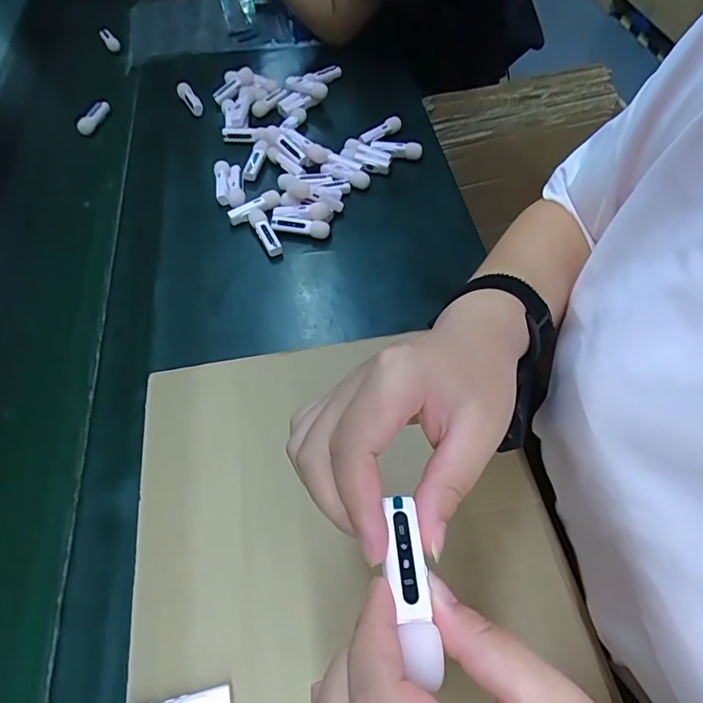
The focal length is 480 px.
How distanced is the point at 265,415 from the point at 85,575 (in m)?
0.17

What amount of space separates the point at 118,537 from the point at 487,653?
312mm

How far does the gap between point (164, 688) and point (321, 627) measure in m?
0.10

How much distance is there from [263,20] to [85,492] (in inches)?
30.21

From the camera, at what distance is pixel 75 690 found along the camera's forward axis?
1.055 feet

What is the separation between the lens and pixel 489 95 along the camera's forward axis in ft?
2.38

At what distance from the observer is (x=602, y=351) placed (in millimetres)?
261

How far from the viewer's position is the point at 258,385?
42.0cm

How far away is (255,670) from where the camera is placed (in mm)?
309

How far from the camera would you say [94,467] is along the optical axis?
1.331 feet

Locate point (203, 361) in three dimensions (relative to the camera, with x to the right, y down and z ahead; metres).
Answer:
(-0.136, 0.009, 0.444)

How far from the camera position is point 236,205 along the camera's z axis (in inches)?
22.09

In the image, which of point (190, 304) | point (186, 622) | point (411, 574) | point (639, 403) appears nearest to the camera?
point (411, 574)

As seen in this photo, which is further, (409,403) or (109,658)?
(109,658)

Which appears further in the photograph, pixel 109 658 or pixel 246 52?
pixel 246 52

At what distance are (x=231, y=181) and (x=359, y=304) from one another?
0.761 feet

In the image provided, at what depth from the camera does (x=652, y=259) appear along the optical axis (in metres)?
0.24

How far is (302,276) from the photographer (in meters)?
0.51

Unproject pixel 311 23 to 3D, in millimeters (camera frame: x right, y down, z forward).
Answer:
(-64, -529, 777)

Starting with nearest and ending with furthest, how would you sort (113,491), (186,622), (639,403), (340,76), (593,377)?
(639,403) → (593,377) → (186,622) → (113,491) → (340,76)

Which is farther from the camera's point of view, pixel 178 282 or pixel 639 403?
pixel 178 282

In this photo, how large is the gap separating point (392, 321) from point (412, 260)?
83 millimetres

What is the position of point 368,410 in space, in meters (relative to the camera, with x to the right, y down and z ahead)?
(0.007, 0.023, 0.190)
